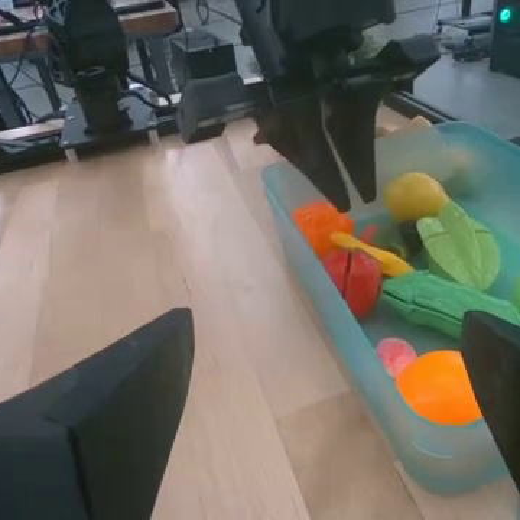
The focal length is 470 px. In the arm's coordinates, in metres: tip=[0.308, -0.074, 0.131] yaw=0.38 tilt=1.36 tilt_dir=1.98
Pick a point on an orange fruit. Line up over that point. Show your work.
Orange fruit: at (432, 382)
Spot straight below the gripper: below the image
Gap right in the image ≈ 0.044 m
Gap up in the image ≈ 0.070 m
Image right, in the arm's axes = (cos(yaw), sin(yaw)) = (cos(0.38), sin(0.38)) = (0.929, 0.371)
Image up, in the arm's axes = (-sin(yaw), cos(yaw)) = (-0.371, 0.929)
Move = gap right * image right + gap up * image up = 0.044 * (0.929, 0.371) + 0.070 * (-0.371, 0.929) = (0.015, 0.081) m
Goal = tip + move = (0.308, -0.074) + (0.015, 0.081) = (0.323, 0.007) m
Length of the move = sqrt(0.015^2 + 0.081^2) = 0.082 m
Lined up to begin with (within 0.02 m)? 0.082 >= 0.02, so no
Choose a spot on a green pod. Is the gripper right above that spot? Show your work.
Green pod: at (432, 301)
Spot straight below the gripper: below the image
Gap right in the image ≈ 0.064 m
Gap up in the image ≈ 0.146 m
Image right, in the arm's axes = (cos(yaw), sin(yaw)) = (cos(0.38), sin(0.38)) = (0.929, 0.371)
Image up, in the arm's axes = (-sin(yaw), cos(yaw)) = (-0.371, 0.929)
Move = gap right * image right + gap up * image up = 0.064 * (0.929, 0.371) + 0.146 * (-0.371, 0.929) = (0.005, 0.159) m
Goal = tip + move = (0.308, -0.074) + (0.005, 0.159) = (0.313, 0.085) m
Length of the move = sqrt(0.005^2 + 0.159^2) = 0.159 m
Lined up (within 0.02 m)? 0.159 >= 0.02, so no
